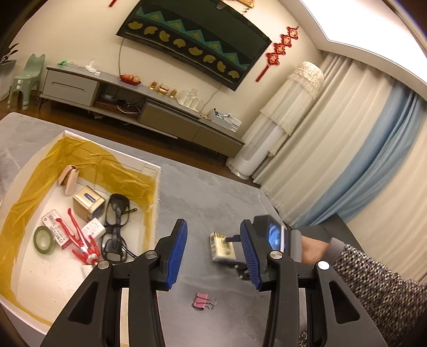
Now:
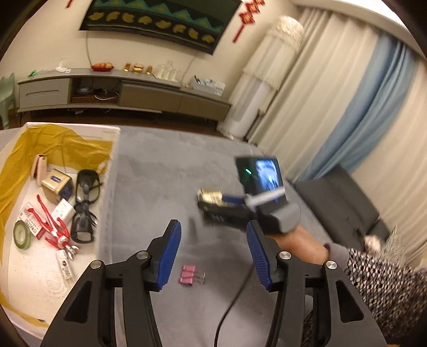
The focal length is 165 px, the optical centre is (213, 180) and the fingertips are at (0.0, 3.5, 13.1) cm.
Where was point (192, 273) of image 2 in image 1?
[205, 300]
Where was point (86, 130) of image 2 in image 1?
[127, 160]
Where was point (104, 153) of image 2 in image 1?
[140, 184]
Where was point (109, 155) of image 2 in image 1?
[147, 189]
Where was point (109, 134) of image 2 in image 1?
[150, 170]
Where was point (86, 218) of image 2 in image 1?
[117, 241]
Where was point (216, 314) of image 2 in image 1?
[221, 334]
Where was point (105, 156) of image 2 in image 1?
[140, 187]
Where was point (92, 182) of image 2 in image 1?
[124, 208]
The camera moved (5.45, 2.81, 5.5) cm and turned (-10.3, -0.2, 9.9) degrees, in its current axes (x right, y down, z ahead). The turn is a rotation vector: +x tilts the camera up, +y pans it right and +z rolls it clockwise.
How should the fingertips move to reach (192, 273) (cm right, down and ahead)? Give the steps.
Match in image 1: (205, 300)
Lens distortion: too large to triangulate
Depth ≈ 23.7 cm
Right of the camera ≈ -3.5 cm
Down from the camera ≈ 15.1 cm
Offset = (right, down, depth) - fingertips = (-3.5, 15.1, 23.7) - (0.0, 3.5, 13.1) = (-3.5, 11.6, 10.6) cm
Would the fingertips close on that exact spot? no
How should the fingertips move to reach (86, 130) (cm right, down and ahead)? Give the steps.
Match in image 1: (127, 160)
Lens distortion: too large to triangulate
Depth ≈ 21.4 cm
Right of the camera ≈ -22.2 cm
Down from the camera ≈ -8.8 cm
Offset = (right, down, depth) - fingertips = (-22.2, -8.8, 21.4) - (0.0, 3.5, 13.1) = (-22.2, -12.3, 8.3) cm
Would the fingertips close on that exact spot? no
